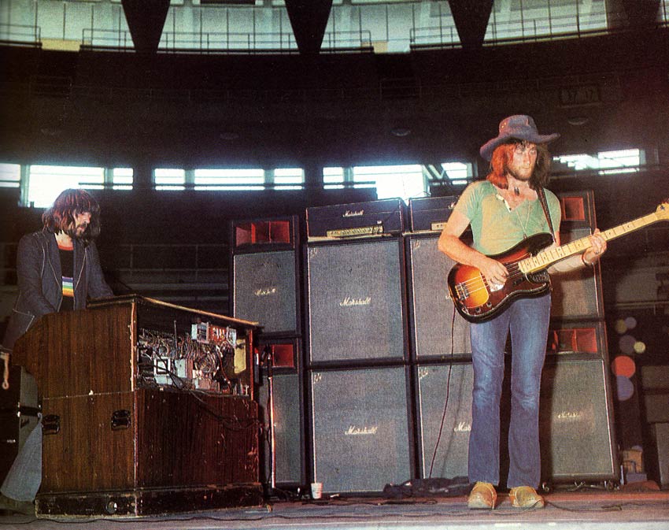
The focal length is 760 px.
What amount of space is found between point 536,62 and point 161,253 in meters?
6.53

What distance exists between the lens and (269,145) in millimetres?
13312

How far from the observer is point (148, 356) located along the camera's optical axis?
2861mm

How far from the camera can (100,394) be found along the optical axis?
9.00ft

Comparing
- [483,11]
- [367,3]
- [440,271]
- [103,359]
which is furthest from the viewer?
[367,3]

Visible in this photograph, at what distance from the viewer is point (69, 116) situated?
11.4 m

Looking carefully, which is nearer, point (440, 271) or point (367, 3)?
point (440, 271)

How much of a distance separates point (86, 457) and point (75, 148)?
10832mm

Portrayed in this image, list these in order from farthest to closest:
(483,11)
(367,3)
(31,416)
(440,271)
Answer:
(367,3)
(483,11)
(440,271)
(31,416)

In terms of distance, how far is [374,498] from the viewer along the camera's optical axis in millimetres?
3744

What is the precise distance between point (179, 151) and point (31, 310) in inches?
407

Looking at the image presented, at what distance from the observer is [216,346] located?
10.8 ft

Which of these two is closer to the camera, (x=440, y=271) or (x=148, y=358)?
(x=148, y=358)

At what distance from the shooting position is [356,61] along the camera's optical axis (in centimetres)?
1241

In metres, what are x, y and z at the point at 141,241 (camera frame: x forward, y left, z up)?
(12.14, 3.10, 0.38)

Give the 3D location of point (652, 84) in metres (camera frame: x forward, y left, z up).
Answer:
(9.83, -4.12, 2.34)

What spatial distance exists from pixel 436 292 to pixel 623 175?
8.27 metres

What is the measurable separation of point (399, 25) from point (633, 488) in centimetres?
982

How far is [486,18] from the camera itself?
10062 millimetres

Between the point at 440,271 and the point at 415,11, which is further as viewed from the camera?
the point at 415,11

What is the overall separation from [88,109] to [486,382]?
9.88 m

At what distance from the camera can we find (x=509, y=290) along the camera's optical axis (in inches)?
110

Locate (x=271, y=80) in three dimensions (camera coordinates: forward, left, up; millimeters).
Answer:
(12297, 1028, 2988)
